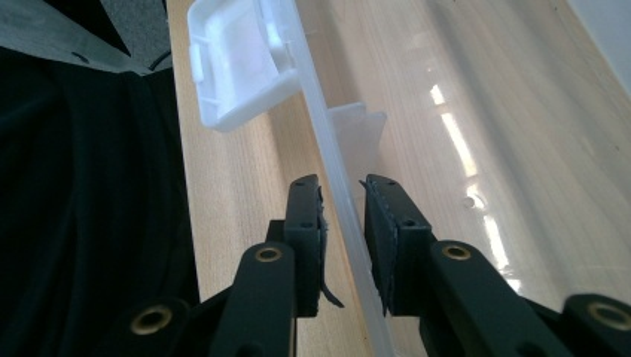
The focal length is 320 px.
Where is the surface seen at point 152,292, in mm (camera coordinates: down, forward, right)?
(79, 222, -112)

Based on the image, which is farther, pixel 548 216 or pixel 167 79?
pixel 167 79

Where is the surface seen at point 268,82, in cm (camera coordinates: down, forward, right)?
(-3.5, 11.8, -1.7)

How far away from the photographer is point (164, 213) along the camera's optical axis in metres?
0.24

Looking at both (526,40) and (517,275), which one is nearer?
(517,275)

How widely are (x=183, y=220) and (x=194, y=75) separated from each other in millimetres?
136

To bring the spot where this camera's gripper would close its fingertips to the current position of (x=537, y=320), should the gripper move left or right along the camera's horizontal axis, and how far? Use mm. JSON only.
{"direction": "right", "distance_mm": 26}

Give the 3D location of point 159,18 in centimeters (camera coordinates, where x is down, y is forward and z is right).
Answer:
(-55.8, 112.2, -54.1)

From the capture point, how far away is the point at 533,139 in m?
0.19

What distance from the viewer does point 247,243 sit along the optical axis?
183 millimetres

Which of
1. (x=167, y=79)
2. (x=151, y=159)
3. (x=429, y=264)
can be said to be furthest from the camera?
(x=167, y=79)

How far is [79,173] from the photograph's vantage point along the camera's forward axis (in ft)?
0.68

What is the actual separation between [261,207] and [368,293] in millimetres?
117

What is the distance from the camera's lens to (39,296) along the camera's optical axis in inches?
7.05

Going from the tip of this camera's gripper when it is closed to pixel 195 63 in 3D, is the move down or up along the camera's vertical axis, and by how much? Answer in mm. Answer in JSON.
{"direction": "up", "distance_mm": 57}

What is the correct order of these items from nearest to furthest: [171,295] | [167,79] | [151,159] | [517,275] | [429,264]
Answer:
[429,264] → [517,275] → [171,295] → [151,159] → [167,79]

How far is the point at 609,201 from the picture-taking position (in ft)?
0.57

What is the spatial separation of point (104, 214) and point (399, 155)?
19.0 centimetres

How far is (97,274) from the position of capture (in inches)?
7.71

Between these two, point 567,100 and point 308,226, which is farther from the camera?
point 567,100

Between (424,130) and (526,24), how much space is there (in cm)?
10.5

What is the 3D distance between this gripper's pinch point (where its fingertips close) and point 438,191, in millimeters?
93

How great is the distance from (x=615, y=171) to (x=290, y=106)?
7.45 inches

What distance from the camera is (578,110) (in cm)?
19.1

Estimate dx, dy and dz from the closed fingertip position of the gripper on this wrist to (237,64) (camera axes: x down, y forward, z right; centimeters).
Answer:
(-5.5, 2.4, -4.2)

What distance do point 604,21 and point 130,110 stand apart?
0.35 meters

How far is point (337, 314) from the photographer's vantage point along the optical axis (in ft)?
0.55
